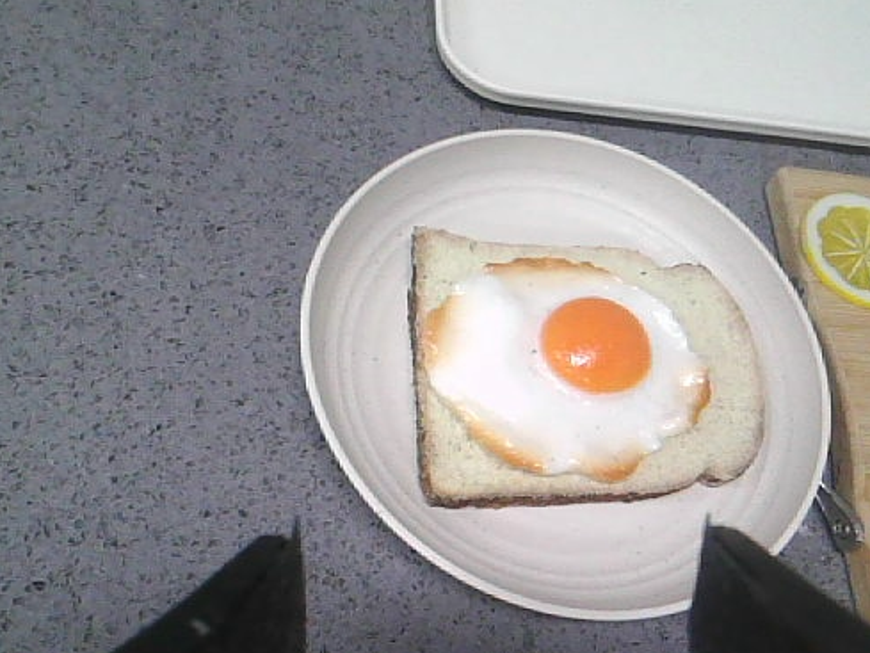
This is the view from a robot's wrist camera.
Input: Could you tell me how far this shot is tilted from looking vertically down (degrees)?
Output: 33°
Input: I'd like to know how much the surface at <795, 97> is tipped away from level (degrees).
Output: 1°
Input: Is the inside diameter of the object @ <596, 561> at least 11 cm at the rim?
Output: yes
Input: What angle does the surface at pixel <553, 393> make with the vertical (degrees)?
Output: 84°
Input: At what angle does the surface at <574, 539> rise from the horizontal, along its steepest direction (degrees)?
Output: 4°
